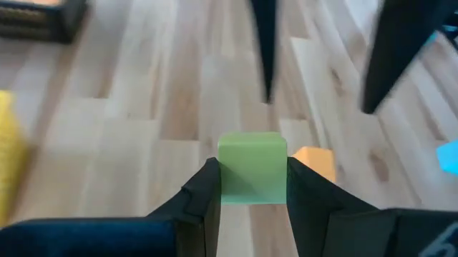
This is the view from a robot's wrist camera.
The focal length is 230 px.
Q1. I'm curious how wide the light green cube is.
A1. Approx. 2.7 cm.

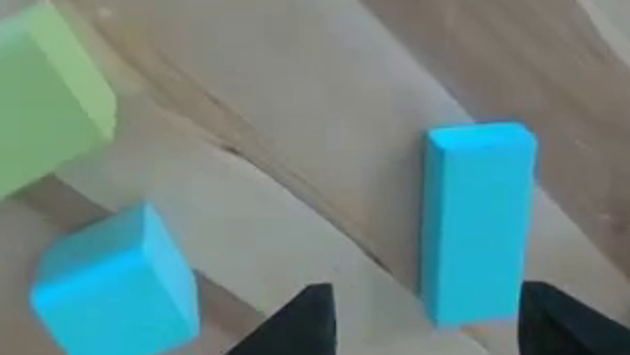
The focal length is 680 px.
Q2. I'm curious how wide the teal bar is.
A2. Approx. 3.2 cm.

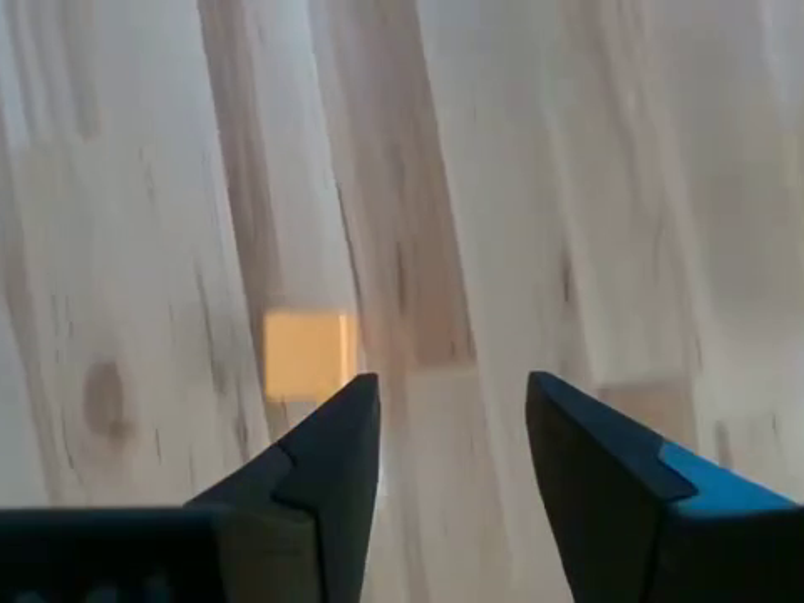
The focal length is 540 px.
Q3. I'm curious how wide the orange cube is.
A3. Approx. 3.2 cm.

